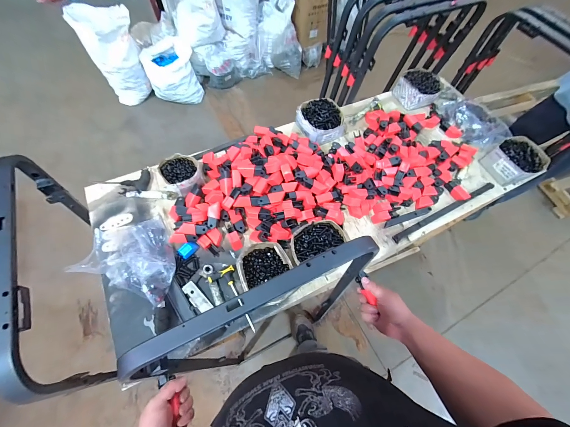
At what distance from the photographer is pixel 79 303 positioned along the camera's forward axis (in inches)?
54.05

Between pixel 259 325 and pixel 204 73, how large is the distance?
7.627ft

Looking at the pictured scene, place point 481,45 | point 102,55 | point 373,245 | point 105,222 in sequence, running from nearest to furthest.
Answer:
point 373,245 < point 105,222 < point 481,45 < point 102,55

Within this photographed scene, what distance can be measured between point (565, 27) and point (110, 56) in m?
2.725

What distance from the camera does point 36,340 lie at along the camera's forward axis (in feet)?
3.866

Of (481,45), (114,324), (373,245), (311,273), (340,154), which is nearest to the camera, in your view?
(311,273)

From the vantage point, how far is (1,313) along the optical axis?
359 mm

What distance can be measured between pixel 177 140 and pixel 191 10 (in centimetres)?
106.5

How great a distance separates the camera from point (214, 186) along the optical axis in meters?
0.772

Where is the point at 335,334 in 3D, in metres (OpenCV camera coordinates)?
(0.277, 0.671, 1.328)

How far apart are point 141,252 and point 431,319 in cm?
171.6

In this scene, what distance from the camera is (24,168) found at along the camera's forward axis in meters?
0.548

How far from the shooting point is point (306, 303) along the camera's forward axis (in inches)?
56.49

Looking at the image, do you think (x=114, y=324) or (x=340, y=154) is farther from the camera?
(x=340, y=154)

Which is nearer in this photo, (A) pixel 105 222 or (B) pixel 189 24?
(A) pixel 105 222

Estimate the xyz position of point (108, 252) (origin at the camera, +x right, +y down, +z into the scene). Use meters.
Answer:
(-0.517, 0.113, 0.704)

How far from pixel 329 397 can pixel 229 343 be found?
3.824 ft

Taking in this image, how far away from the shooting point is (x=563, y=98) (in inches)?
63.31

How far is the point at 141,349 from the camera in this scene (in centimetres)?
34.7

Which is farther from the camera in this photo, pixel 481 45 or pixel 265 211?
pixel 481 45

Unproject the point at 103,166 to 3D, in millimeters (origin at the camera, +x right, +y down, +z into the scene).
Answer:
(-1345, -350, 1778)

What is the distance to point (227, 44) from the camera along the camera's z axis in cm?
239.5

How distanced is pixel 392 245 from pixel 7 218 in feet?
3.073
